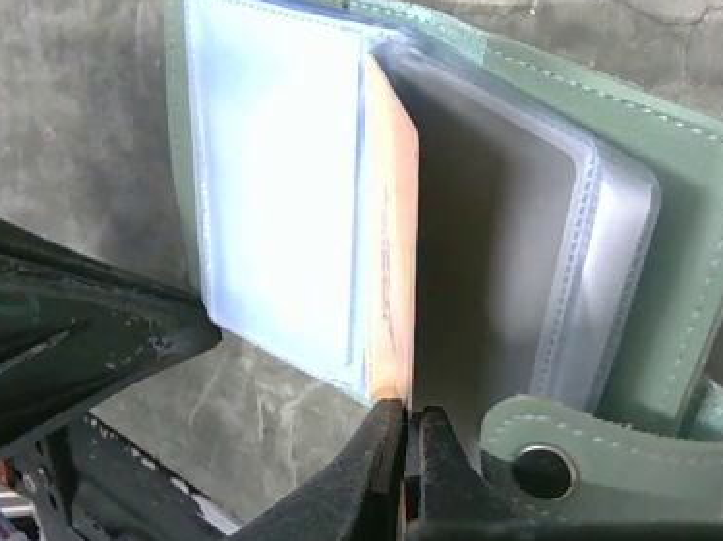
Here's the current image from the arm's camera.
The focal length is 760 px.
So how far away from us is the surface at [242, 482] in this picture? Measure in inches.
The camera is 10.8 inches from the surface at [242, 482].
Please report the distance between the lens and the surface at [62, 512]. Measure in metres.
The depth is 0.385 metres.
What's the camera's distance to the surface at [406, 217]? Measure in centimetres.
It's 14.1 centimetres away.
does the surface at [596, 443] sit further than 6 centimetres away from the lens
Yes
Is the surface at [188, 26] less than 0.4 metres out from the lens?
Yes
